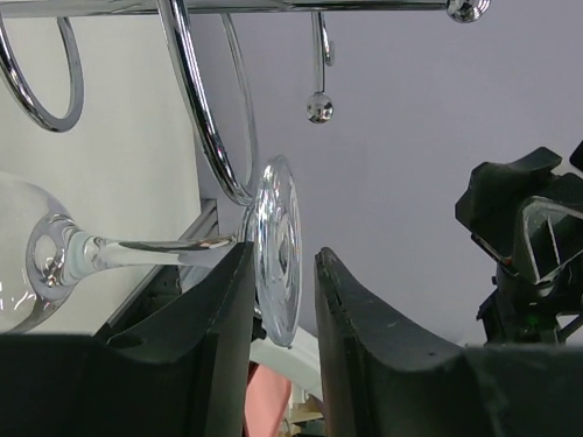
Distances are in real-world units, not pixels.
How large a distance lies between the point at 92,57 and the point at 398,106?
463 millimetres

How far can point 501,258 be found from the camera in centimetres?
37.1

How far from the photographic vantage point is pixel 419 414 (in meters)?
0.046

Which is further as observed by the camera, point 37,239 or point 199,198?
point 199,198

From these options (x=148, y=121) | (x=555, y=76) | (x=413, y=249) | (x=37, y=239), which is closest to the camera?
(x=37, y=239)

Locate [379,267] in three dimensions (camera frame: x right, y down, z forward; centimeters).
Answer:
(16.1, 8.9, 84.9)

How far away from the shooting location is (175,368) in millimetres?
51

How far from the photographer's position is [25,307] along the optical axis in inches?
7.42

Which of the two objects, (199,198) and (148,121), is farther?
(199,198)

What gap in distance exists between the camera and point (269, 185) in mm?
152

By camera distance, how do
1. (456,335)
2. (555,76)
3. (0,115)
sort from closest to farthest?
1. (0,115)
2. (555,76)
3. (456,335)

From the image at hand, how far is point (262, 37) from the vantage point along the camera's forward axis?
716mm

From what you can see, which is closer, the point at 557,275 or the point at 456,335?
the point at 557,275

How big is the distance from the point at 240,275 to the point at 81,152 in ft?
1.264

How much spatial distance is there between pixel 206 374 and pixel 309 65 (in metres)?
0.708

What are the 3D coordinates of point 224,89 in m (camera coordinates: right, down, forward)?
(-0.113, -0.218, 0.757)

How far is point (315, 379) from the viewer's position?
583mm

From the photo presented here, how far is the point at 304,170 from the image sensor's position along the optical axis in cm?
79.3

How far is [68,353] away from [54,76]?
43.1cm

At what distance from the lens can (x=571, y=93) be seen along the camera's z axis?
0.679 meters

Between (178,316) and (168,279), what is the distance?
56.0 centimetres

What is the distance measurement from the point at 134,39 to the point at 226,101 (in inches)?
9.74

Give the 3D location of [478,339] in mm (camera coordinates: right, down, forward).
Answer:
(354, 229, 878)
